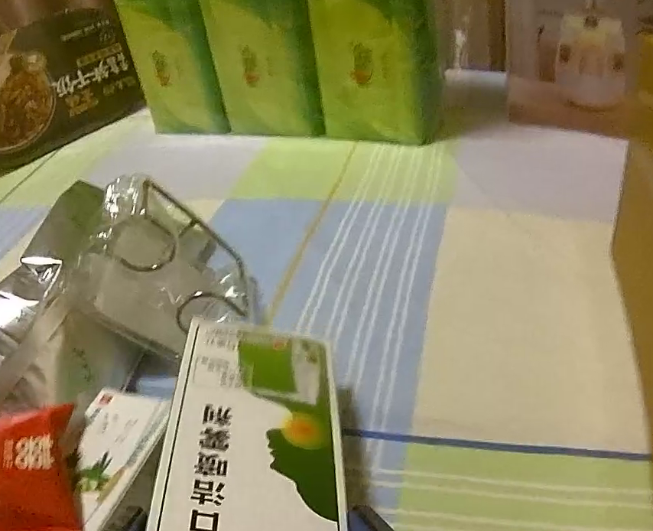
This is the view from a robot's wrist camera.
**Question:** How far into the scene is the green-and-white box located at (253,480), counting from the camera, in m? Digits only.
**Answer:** 0.132

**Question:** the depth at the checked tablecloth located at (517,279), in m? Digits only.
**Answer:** 0.289

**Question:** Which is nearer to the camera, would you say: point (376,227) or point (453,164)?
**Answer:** point (376,227)

